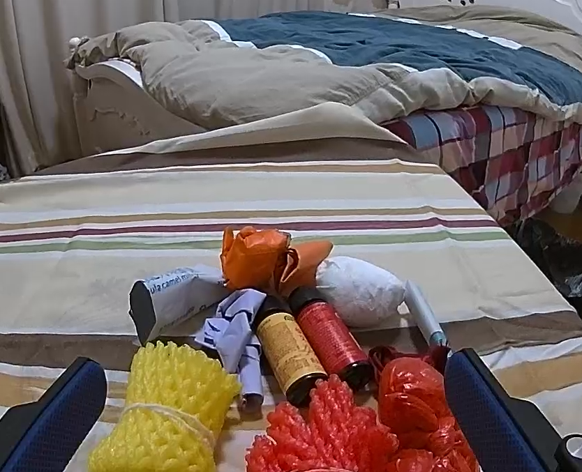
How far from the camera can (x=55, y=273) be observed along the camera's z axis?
29.1 cm

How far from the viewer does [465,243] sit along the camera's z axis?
13.08 inches

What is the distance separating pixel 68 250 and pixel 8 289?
0.201 feet

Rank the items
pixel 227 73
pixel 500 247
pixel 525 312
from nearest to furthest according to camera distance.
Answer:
pixel 525 312 < pixel 500 247 < pixel 227 73

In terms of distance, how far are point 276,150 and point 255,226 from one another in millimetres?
146

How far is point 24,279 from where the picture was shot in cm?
28.2

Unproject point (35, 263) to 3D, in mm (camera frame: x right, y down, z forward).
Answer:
(-205, 22, 301)

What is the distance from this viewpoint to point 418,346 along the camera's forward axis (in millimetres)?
242

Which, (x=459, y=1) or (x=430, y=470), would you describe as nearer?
(x=430, y=470)

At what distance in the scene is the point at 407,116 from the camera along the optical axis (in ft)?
2.153

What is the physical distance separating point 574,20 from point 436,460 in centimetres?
231.9

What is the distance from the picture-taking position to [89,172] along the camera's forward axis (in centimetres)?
43.4

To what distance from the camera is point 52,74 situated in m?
1.654

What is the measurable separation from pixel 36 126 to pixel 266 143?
174.3cm

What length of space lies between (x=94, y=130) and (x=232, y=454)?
1.630 meters

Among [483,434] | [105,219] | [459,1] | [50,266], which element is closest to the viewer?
[483,434]

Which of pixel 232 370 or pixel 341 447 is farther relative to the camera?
pixel 232 370

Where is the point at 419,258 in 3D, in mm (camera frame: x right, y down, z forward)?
(98, 17, 316)

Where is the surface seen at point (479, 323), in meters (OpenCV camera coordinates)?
(0.122, 0.056, 0.255)

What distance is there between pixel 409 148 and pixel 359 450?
1.311 feet

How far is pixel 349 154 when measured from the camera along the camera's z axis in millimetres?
466

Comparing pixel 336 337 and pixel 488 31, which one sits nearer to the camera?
pixel 336 337

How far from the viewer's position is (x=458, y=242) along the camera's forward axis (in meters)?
0.334
